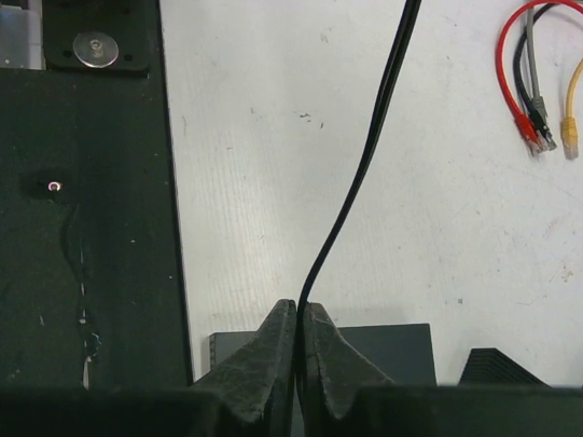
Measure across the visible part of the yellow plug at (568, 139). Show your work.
Physical size: about 4.3 cm
Endpoints: (567, 116), (570, 158)
Size in the image = sqrt((570 - 567)^2 + (158 - 116)^2) = 42 px
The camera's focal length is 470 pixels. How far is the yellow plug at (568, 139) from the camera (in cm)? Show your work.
Depth = focal length * physical size / size in the image = 470 * 4.3 / 42 = 48.1 cm
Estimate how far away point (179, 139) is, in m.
0.344
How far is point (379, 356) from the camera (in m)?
0.327
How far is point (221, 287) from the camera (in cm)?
32.8
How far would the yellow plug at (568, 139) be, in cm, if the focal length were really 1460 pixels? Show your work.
Depth = focal length * physical size / size in the image = 1460 * 4.3 / 42 = 149.5 cm
